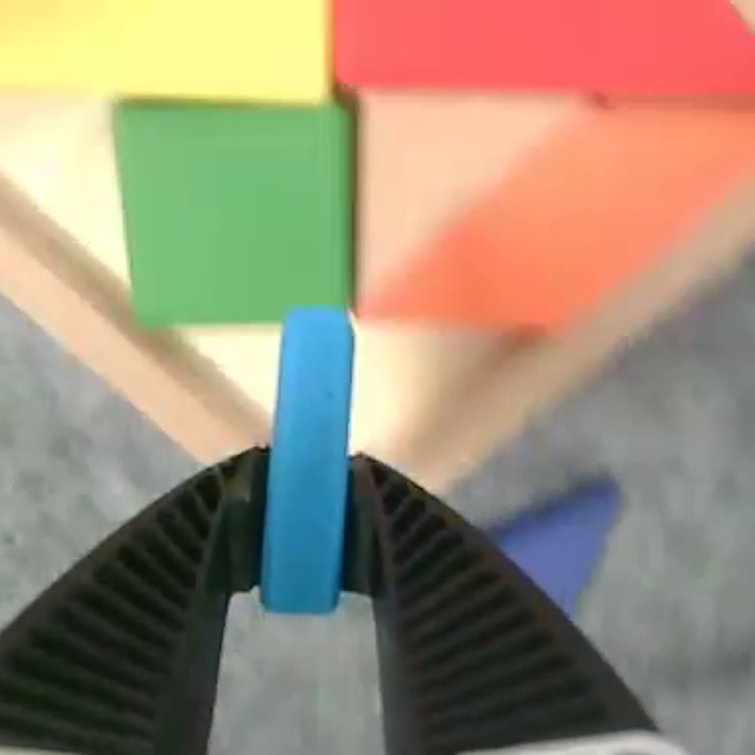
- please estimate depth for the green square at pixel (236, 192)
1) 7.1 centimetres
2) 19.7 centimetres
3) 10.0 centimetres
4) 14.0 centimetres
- 4) 14.0 centimetres
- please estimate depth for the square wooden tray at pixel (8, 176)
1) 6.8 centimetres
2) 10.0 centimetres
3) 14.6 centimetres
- 3) 14.6 centimetres
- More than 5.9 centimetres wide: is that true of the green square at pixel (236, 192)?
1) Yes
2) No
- 2) No
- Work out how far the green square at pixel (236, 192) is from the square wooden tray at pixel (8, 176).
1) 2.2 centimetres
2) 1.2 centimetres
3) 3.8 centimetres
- 3) 3.8 centimetres
